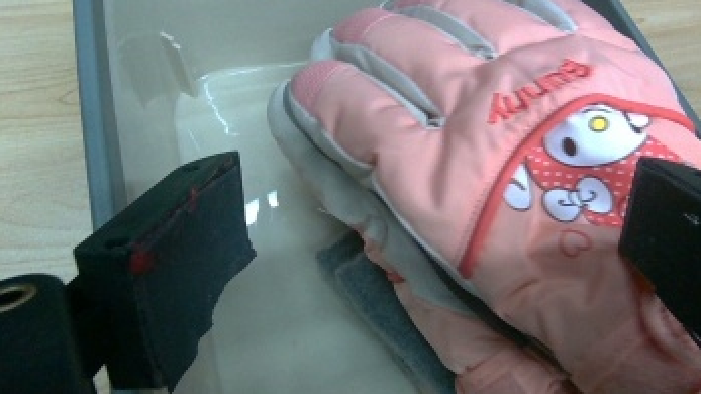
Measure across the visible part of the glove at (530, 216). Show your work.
Real size ≈ 9.1 cm
Endpoints: (406, 306), (680, 108)
Apparent size = √((680 - 406)² + (306 - 108)²) = 338 px
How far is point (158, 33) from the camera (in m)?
0.175
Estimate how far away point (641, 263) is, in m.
0.087
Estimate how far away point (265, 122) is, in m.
0.216
